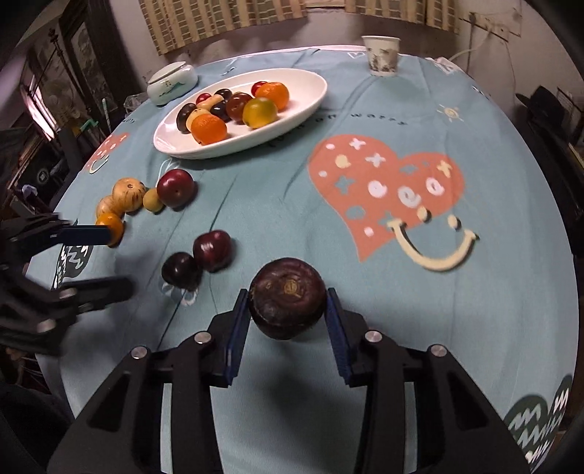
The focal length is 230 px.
[request] How broad is the dark brown round fruit at (287, 292)? Tell me briefly.
[reply] roughly 41mm
[request] How do the orange at (108, 219) and the cup at (378, 59) compare, which is closer to the camera? Answer in a sentence.
[reply] The orange sits closer.
[request] Depth estimate for the dark brown round fruit at (287, 292), please. Answer in a sentence.
[reply] It's 107mm away.
